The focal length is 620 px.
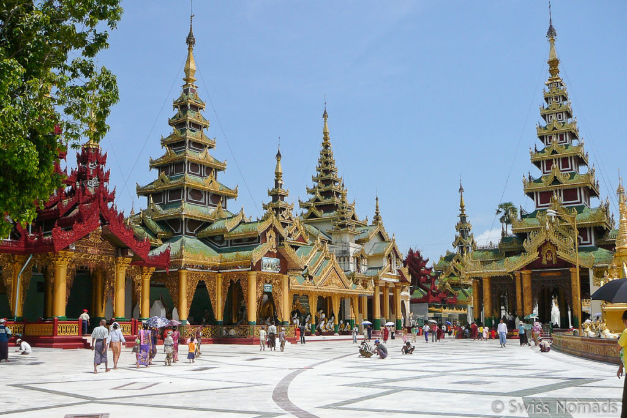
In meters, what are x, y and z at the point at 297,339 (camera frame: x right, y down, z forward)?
(-0.99, 7.99, 37.78)

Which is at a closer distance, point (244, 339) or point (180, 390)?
point (180, 390)

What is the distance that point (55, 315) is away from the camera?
2648 centimetres

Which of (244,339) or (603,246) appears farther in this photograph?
(603,246)

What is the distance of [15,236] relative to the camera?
2786 cm

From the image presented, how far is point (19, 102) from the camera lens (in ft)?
40.6

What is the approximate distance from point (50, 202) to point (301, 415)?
23668 millimetres

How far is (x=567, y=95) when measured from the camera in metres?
54.6

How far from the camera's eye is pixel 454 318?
69.9 m

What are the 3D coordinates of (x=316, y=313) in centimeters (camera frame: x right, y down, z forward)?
(21, 793, 4722)

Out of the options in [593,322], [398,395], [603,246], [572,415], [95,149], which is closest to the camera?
[572,415]

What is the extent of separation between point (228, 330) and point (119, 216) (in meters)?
10.00

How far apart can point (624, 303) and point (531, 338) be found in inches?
619

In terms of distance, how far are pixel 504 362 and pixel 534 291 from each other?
26921mm

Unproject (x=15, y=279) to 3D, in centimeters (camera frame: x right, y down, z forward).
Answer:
(-1287, 304, 2673)

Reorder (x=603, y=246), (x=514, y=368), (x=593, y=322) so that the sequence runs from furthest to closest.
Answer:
(x=603, y=246) → (x=593, y=322) → (x=514, y=368)

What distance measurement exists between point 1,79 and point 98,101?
2707 mm

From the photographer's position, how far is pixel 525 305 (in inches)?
1788

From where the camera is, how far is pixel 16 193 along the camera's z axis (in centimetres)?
1264

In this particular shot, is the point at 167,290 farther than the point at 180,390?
Yes

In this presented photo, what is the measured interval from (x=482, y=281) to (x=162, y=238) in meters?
25.6

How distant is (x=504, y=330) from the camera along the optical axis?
34.0 m

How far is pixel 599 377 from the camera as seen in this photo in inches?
562
